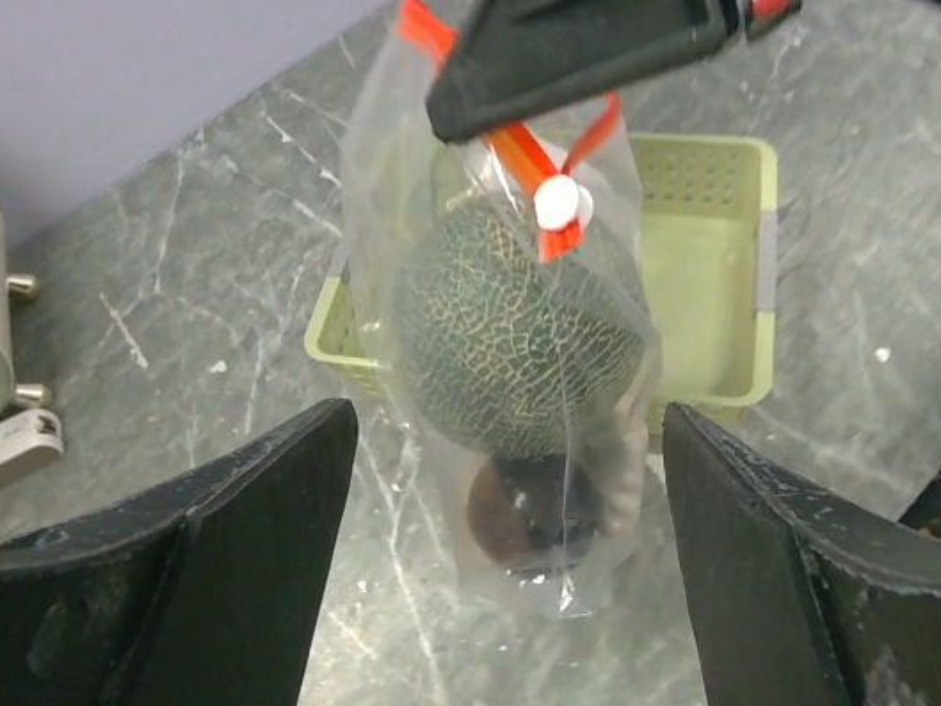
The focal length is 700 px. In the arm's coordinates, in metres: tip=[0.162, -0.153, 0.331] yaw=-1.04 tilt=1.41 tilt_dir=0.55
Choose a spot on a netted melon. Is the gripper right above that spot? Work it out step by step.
Netted melon: pixel (520, 349)
Going straight down, the gripper lands at: (598, 634)
Offset right in the image ≈ -0.015 m
Offset up in the image ≈ 0.054 m
Image right, in the arm's axes = (cos(yaw), sin(yaw)) = (cos(-1.04), sin(-1.04)) = (0.506, -0.862)
Image up, in the arm's axes = (-sin(yaw), cos(yaw)) = (0.862, 0.506)
Move = offset right × image right + offset up × image up = -0.015 × (0.506, -0.862) + 0.054 × (0.862, 0.506) = (0.039, 0.040) m
New position = tip + move = (0.162, -0.153) + (0.039, 0.040) = (0.201, -0.113) m
Length of the move = √(0.039² + 0.040²) = 0.056 m
Lined up (within 0.02 m)? 0.056 ≥ 0.02, so no
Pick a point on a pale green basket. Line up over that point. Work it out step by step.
Pale green basket: pixel (708, 185)
Going straight down, the gripper lands at: (598, 634)
Offset right in the image ≈ 0.098 m
Offset up in the image ≈ 0.310 m
Image right, in the arm's axes = (cos(yaw), sin(yaw)) = (cos(-1.04), sin(-1.04)) = (0.506, -0.862)
Image up, in the arm's axes = (-sin(yaw), cos(yaw)) = (0.862, 0.506)
Move = offset right × image right + offset up × image up = 0.098 × (0.506, -0.862) + 0.310 × (0.862, 0.506) = (0.317, 0.072) m
New position = tip + move = (0.162, -0.153) + (0.317, 0.072) = (0.479, -0.081) m
Length of the move = √(0.317² + 0.072²) = 0.325 m
Lined up already (within 0.02 m)? 0.325 ≥ 0.02, so no
